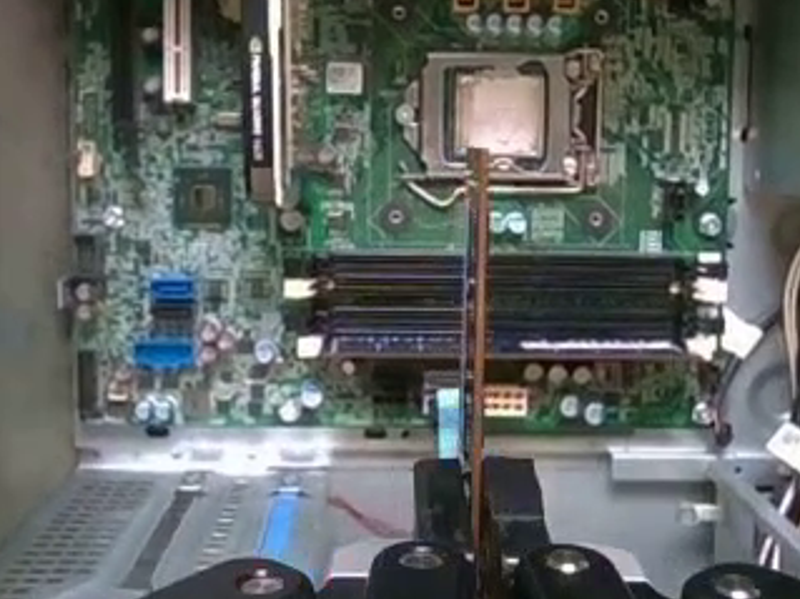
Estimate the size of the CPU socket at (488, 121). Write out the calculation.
True span ≈ 7.2 cm
Edge pixels: (402, 121), (598, 121)
Span in pixels = 598 - 402 = 196 px
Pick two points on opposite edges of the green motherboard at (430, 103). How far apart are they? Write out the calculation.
True span ≈ 24.3 cm
Edge pixels: (77, 96), (729, 110)
Span in pixels = sqrt((729 - 77)^2 + (110 - 96)^2) = 652 px
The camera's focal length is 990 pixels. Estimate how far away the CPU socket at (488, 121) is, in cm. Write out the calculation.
Distance = focal length * true span / span in pixels = 990 * 7.2 / 196 = 36.4 cm
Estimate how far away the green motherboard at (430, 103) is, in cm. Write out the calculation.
Distance = focal length * true span / span in pixels = 990 * 24.3 / 652 = 36.9 cm
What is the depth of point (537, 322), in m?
0.368
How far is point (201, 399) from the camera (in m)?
0.377
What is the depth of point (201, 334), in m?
0.372
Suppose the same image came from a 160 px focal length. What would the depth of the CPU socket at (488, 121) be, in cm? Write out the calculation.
Distance = focal length * true span / span in pixels = 160 * 7.2 / 196 = 5.9 cm
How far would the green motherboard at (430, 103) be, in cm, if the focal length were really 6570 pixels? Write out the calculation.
Distance = focal length * true span / span in pixels = 6570 * 24.3 / 652 = 244.9 cm
